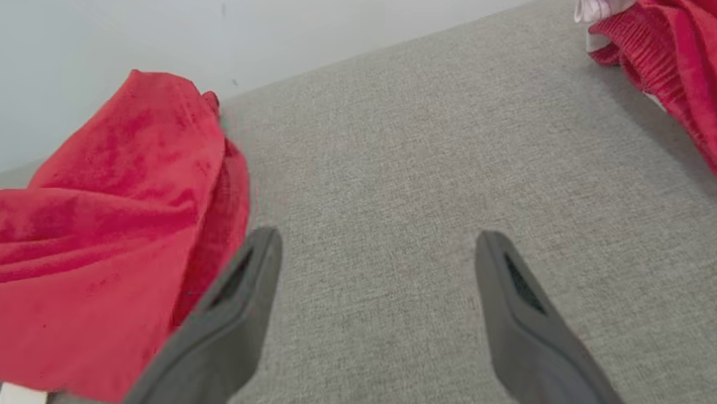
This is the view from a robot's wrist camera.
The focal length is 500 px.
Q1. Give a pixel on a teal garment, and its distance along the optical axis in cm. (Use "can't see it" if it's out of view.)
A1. can't see it

Q2. Find any garment. Give the pixel, then the depth in cm. (Use "can't see it" if it's out of view.)
A2. (73, 253), 25 centimetres

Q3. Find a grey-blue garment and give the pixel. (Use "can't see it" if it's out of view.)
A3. can't see it

